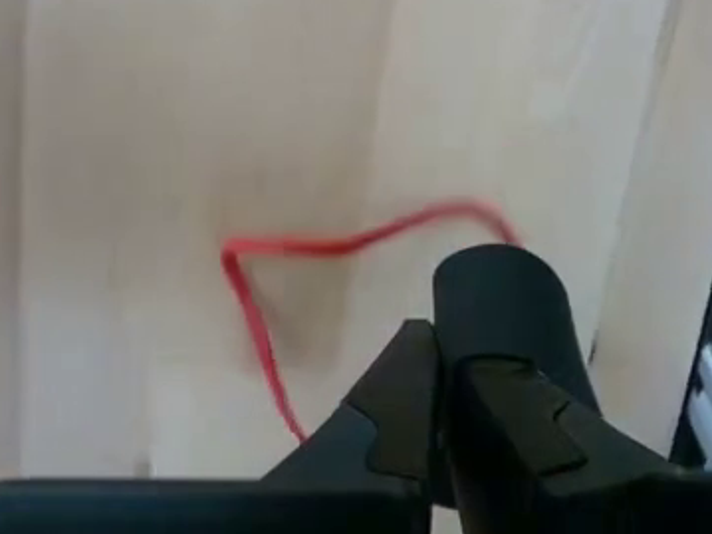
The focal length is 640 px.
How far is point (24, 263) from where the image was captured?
0.133m

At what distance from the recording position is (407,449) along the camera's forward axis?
6.4 cm

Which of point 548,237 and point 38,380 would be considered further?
point 548,237

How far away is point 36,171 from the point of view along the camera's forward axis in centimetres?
12.9

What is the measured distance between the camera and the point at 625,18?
0.581ft

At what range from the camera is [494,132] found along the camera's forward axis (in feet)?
0.557

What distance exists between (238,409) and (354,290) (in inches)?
1.61

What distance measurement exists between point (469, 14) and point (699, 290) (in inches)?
5.21

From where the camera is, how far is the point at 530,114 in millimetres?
173

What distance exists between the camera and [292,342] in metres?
0.162

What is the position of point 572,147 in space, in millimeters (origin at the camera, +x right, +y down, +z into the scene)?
(63, -34, 182)

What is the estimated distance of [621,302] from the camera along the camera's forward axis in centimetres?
20.6

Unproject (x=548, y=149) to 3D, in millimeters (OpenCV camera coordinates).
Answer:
(54, -33, 178)

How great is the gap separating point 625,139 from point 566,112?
2.5 cm

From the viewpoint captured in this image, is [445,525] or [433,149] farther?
[445,525]

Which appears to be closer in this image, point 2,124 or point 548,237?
point 2,124

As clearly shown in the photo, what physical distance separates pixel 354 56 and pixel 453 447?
95 millimetres

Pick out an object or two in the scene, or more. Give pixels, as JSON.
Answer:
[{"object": "red rubber band", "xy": [338, 251]}]
